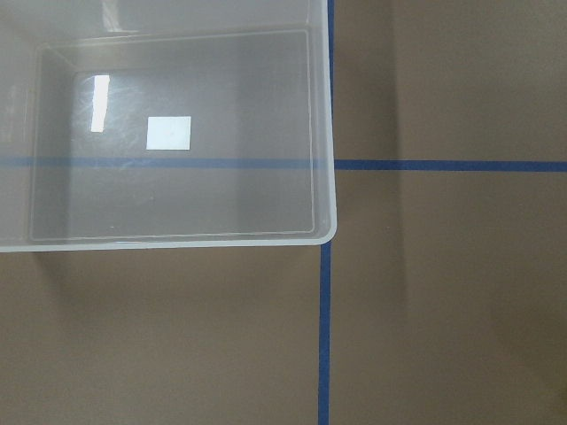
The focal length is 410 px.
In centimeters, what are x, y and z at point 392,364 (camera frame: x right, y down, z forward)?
(10.0, 13.8, 38.0)

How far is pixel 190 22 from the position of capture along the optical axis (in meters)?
0.421

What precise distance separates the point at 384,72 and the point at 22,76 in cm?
37.3

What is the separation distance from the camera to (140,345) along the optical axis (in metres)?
0.397

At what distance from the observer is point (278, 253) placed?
0.399 meters

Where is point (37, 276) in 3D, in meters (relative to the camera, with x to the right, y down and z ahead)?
(-0.247, 0.062, 0.412)

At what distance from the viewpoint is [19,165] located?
42.3cm

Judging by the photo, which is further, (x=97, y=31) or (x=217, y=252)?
(x=97, y=31)

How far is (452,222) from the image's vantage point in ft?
1.286

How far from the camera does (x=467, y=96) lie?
405 millimetres

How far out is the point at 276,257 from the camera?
0.399 metres

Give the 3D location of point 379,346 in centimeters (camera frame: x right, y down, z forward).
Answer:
(8.9, 12.2, 38.3)

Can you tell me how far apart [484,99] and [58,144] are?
17.05 inches

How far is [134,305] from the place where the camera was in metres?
0.402

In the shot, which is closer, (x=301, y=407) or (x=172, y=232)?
(x=301, y=407)

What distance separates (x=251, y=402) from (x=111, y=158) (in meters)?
0.277

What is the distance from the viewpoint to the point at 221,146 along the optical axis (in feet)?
1.362

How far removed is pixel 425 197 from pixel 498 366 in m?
0.166

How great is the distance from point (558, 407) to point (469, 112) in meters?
0.283

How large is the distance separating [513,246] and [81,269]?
0.417 metres

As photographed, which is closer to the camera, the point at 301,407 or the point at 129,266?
the point at 301,407
